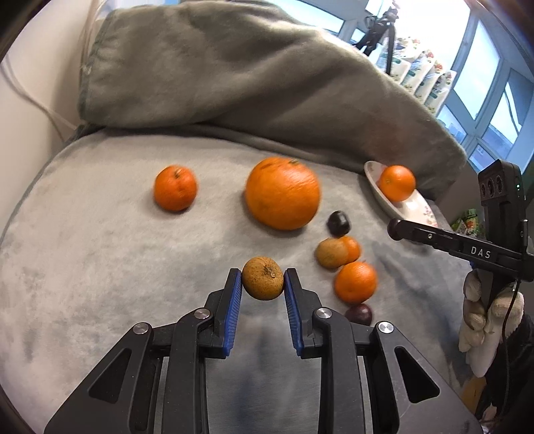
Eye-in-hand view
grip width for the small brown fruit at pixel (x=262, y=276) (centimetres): 2.4
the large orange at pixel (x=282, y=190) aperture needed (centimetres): 6.7
